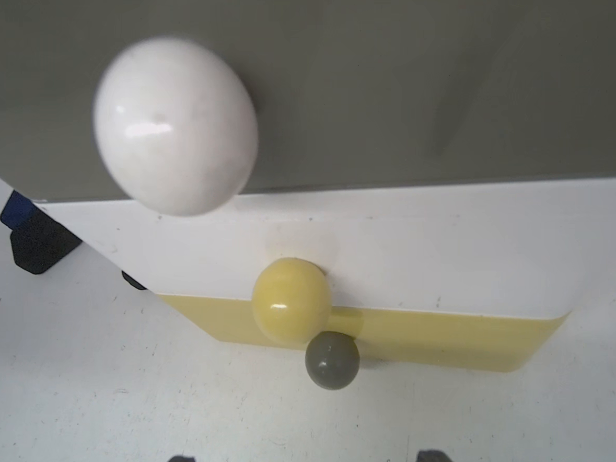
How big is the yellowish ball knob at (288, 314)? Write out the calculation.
Real size: about 2.9 cm
Edges: (281, 344), (302, 260)
Apparent size = sqrt((302 - 281)^2 + (344 - 260)^2) = 87 px
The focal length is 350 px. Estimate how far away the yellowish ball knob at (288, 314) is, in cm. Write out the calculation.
Distance from the camera = focal length * real size / apparent size = 350 * 2.9 / 87 = 11.7 cm
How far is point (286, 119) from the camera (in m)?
0.08
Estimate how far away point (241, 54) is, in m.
0.07
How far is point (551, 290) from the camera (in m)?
0.11
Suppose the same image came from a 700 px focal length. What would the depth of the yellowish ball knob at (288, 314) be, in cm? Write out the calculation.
Distance from the camera = focal length * real size / apparent size = 700 * 2.9 / 87 = 23.3 cm
